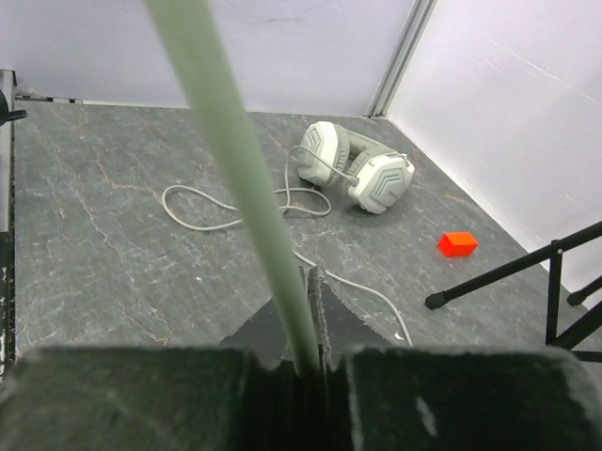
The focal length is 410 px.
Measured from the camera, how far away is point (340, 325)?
9.0cm

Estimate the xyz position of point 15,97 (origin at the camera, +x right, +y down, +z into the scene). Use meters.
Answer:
(-0.426, -0.192, 0.613)

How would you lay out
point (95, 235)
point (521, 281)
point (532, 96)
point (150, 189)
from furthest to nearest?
point (532, 96) → point (521, 281) → point (150, 189) → point (95, 235)

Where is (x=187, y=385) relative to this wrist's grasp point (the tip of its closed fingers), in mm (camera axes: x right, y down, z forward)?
(-11, -5, -117)

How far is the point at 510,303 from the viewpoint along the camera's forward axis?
1.810ft

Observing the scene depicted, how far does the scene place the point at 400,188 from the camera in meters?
0.585

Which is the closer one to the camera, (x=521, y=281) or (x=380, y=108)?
(x=521, y=281)

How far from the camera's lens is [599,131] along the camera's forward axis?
592 mm

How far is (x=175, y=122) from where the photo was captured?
2.147 ft

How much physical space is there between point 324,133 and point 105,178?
0.951 feet

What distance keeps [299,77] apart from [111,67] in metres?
0.356

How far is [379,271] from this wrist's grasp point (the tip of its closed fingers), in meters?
0.392

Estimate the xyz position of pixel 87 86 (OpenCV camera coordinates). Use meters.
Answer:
(-0.359, -0.233, 0.688)

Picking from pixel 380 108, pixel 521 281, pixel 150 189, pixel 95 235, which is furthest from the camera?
pixel 380 108

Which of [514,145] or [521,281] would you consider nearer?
[521,281]

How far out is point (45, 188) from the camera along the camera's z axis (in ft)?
1.541

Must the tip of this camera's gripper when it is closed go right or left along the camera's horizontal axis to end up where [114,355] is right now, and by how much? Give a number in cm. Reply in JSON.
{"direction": "left", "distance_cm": 1.8}

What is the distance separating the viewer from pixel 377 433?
30 millimetres

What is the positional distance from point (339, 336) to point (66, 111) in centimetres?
64.8

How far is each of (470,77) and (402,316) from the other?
1.746 ft

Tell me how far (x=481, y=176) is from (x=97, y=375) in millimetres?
823

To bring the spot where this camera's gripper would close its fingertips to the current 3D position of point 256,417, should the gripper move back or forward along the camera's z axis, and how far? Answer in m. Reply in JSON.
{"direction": "back", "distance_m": 0.105}

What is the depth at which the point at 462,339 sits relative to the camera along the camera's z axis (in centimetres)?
47.5

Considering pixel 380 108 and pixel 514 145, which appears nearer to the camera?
pixel 514 145

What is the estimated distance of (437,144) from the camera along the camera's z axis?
33.34 inches

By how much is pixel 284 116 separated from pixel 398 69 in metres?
0.317

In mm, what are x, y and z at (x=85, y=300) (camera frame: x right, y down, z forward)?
(-199, 69, 378)
